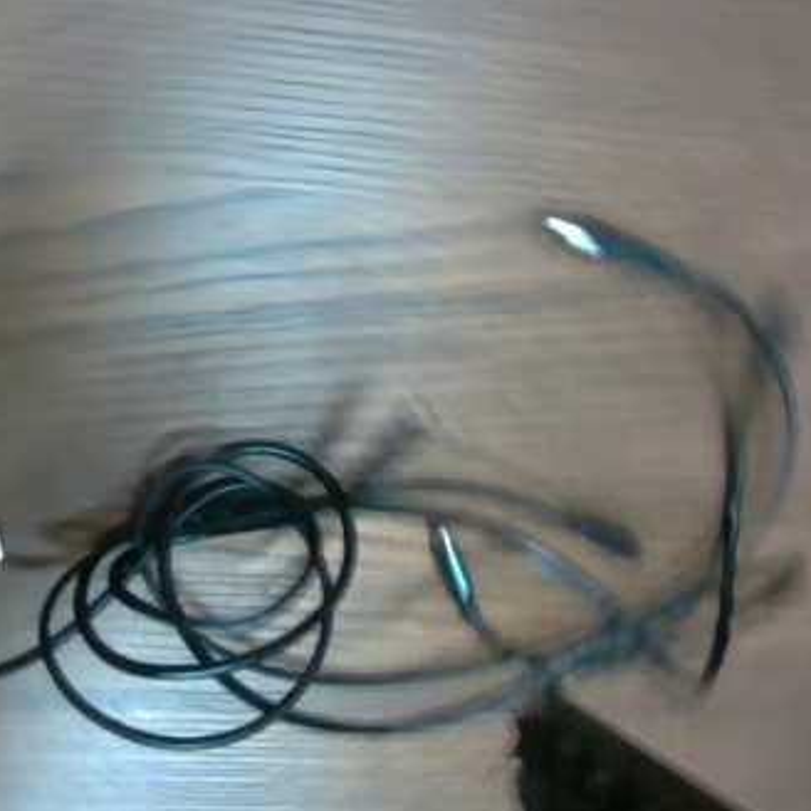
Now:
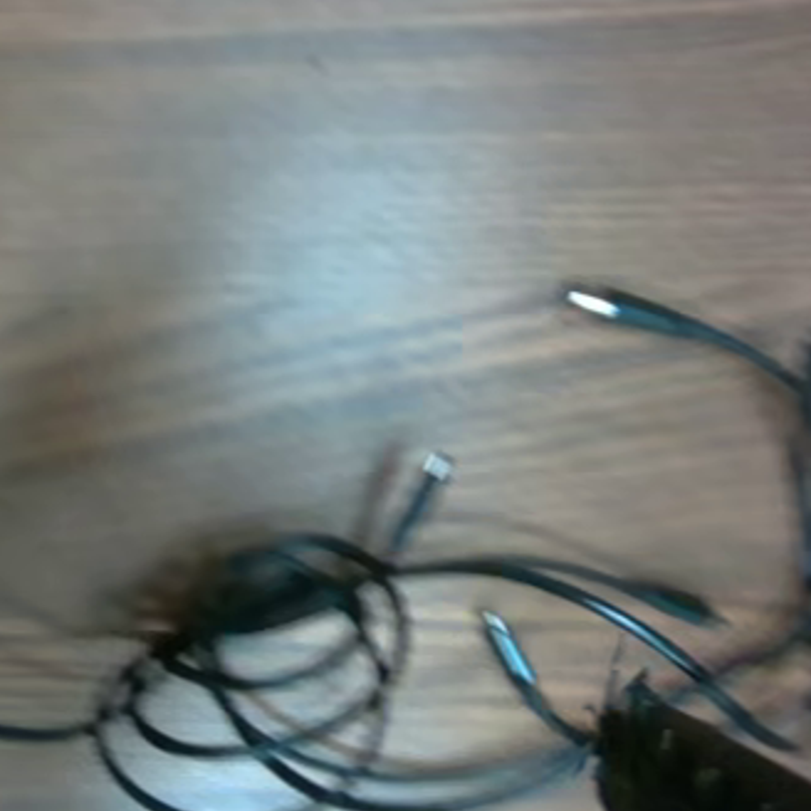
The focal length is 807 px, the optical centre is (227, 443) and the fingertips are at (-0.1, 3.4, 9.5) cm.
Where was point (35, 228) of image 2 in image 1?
out of view
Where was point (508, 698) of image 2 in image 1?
[448, 614]
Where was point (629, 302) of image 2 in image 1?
[605, 232]
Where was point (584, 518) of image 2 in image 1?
[533, 444]
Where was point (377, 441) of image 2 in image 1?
[344, 350]
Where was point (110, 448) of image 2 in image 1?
[71, 331]
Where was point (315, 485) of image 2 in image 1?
[280, 389]
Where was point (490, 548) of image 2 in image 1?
[441, 473]
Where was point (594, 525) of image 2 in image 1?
[541, 452]
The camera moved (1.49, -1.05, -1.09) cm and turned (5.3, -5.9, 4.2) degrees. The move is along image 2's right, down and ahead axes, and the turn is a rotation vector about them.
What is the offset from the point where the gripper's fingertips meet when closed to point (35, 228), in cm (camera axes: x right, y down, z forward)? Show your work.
Same point in image 1: out of view, so can't triangulate
Depth by eye: about 29.0 cm
Right of the camera = (x - centre x) * depth / focal length = (35 - 227) * 29.0 / 807 = -6.9 cm
Down from the camera = (y - centre y) * depth / focal length = (228 - 443) * 29.0 / 807 = -7.7 cm
Offset = (right, down, depth) - fingertips = (-6.9, -7.7, 29.0) - (-0.1, 3.4, 9.5) = (-6.8, -11.1, 19.5) cm
Would closing now pinch that exact spot? no
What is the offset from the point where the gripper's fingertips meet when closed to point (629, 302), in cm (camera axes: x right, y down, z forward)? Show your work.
Same point in image 1: (605, 232)
Lens distortion: small
With the camera's turn undone = (605, 232) rotated by (-5.3, 5.9, -4.2) degrees = (687, 270)
Shift in x = 687 - 629 = 58 px
Pixels from centre = 687 - 227 = 460 px
Depth = (focal length * move right - pixels from centre * move ahead) / shift = (807 * 1.49 - 460 * (-1.09)) / 58 = (1202.43 - (-501.4)) / 58 = 1703.83 / 58 = 29.4 cm
Right of the camera = (x - centre x) * depth / focal length = (629 - 227) * 29.4 / 807 = 14.6 cm
Down from the camera = (y - centre y) * depth / focal length = (302 - 443) * 29.4 / 807 = -5.1 cm
Offset = (right, down, depth) - fingertips = (14.6, -5.1, 29.4) - (-0.1, 3.4, 9.5) = (14.7, -8.5, 19.9) cm
Would closing now pinch that exact spot? no
